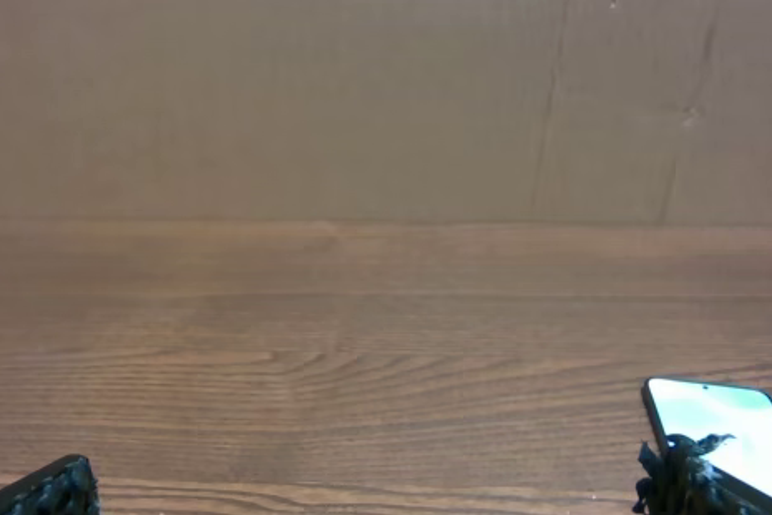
If the end effector travels 30 centimetres straight along where it's pointed, does it stop short of the phone at 698,409?
Answer: No.
From the wrist camera view, is the phone at 698,409 on the gripper's left side?
Answer: No.
